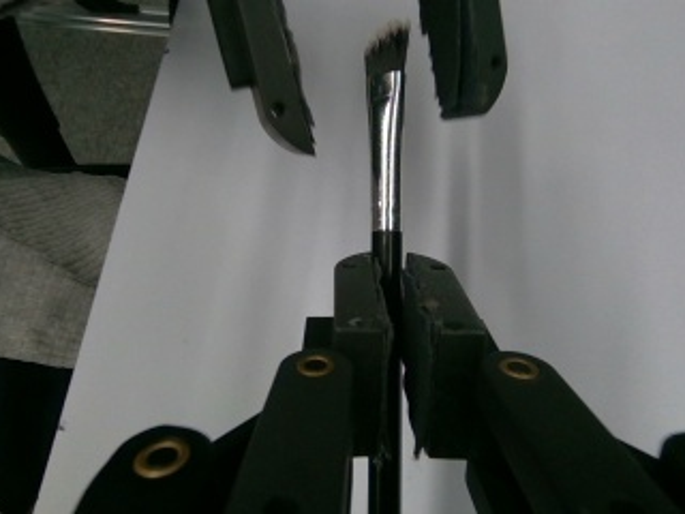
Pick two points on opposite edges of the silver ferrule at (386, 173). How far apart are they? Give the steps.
Actual size ≈ 3.3 cm
Opposite edges: (386, 73), (386, 230)
Size in pixels = 230 - 73 = 157 px
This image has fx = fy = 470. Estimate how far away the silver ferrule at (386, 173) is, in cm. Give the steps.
Distance = focal length × actual size / size in pixels = 470 × 3.3 / 157 = 9.9 cm
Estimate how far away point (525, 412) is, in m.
0.059
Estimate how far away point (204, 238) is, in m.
0.224
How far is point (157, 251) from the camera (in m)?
0.221
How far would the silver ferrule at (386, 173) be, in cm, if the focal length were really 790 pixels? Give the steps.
Distance = focal length × actual size / size in pixels = 790 × 3.3 / 157 = 16.6 cm
